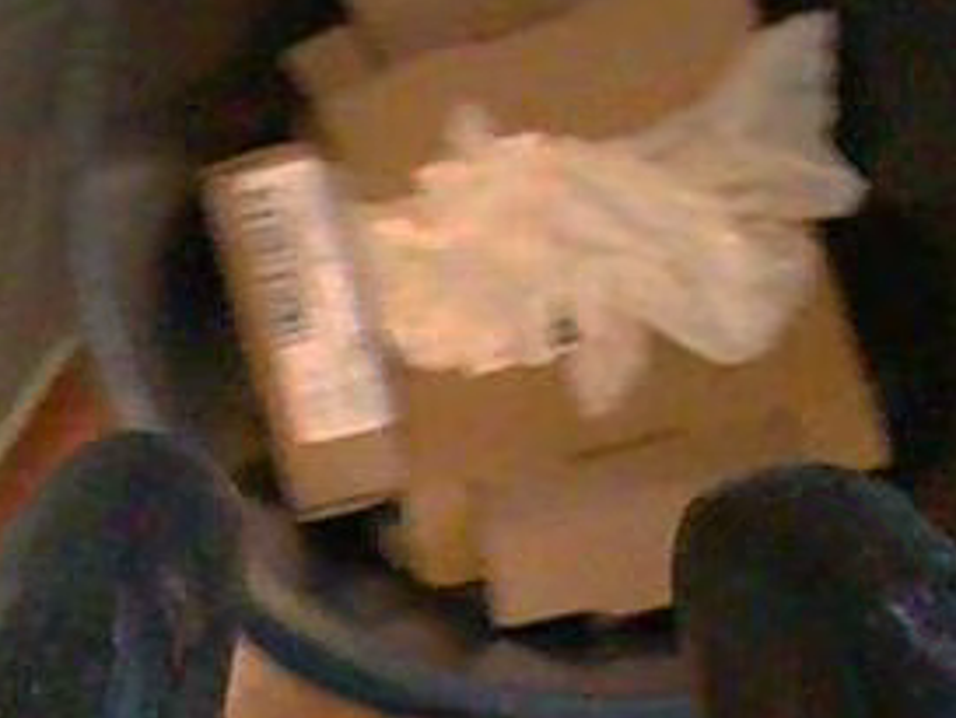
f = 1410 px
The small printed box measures 44 millimetres across.
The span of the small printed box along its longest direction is 124 millimetres.
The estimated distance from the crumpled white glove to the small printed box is 106 millimetres.
